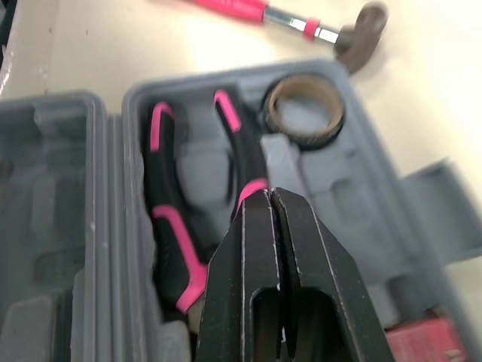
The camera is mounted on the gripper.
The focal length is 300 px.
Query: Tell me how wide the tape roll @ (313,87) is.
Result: 40 millimeters.
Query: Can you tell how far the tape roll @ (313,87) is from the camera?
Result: 155 millimeters.
